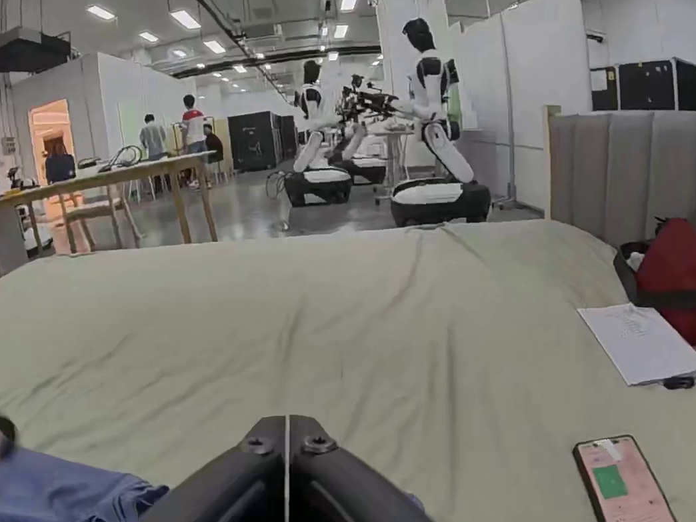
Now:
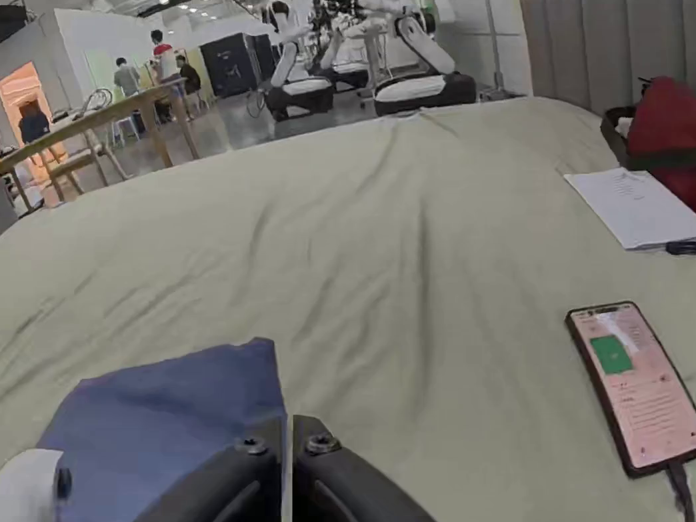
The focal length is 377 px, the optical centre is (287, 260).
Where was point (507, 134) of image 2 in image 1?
[525, 260]
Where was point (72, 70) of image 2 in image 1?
[103, 116]
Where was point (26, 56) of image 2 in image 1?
[61, 91]
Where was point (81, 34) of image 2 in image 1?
[117, 82]
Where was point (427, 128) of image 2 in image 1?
[450, 245]
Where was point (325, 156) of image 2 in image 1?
[352, 262]
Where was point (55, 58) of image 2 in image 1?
[88, 100]
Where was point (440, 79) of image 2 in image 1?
[458, 186]
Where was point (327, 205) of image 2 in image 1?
[358, 317]
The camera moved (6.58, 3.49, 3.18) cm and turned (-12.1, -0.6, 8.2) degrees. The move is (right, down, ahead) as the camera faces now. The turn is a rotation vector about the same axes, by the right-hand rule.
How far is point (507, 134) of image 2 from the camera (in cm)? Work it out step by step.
In image 1: (525, 260)
Lens distortion: too large to triangulate
Estimated depth ≈ 69.2 cm
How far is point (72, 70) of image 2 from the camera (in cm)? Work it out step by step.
In image 1: (103, 116)
Lens distortion: too large to triangulate
Estimated depth ≈ 556.4 cm
